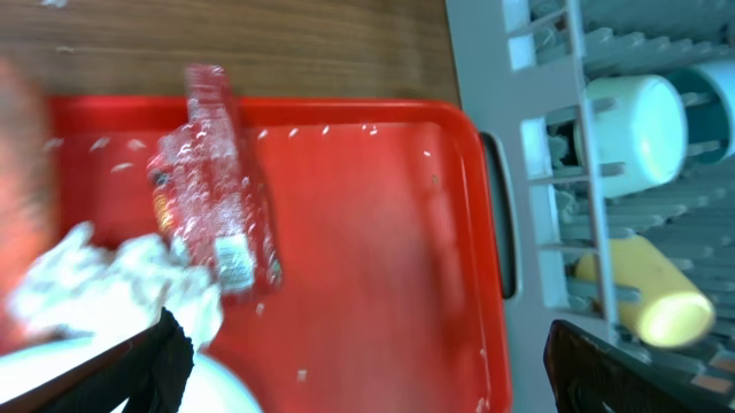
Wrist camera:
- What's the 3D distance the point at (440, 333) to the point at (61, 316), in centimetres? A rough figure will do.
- Approx. 25 cm
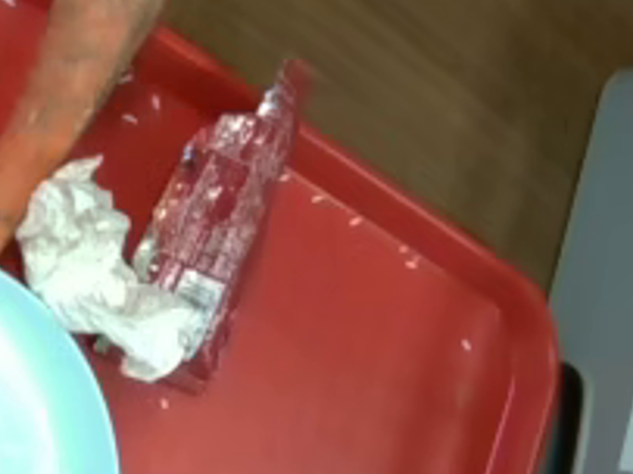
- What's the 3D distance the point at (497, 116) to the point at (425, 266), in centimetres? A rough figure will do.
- Approx. 9 cm
